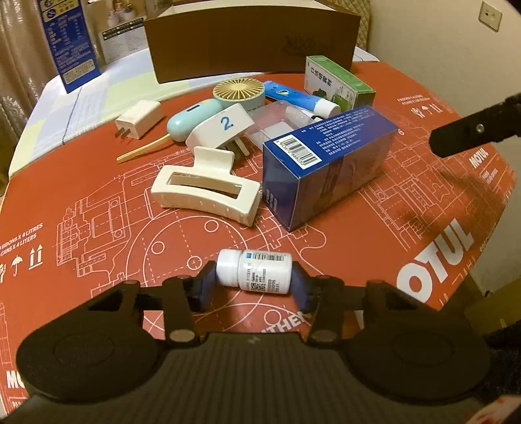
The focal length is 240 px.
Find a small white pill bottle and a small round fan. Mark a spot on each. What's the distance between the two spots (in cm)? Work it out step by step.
Small white pill bottle: pixel (248, 270), depth ≈ 14.0 cm
Small round fan: pixel (246, 92), depth ≈ 26.1 cm
Difference in the image plane ≈ 17.1 cm
Depth difference = 26.1 − 14.0 = 12.1 cm
Distance = √(difference in the image plane² + depth difference²) = √(17.1² + 12.1²) = 20.9 cm
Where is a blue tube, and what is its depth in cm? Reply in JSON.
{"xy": [321, 106], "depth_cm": 25.7}
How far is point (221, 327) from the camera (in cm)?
14.8
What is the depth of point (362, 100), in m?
0.234
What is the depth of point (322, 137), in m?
0.161
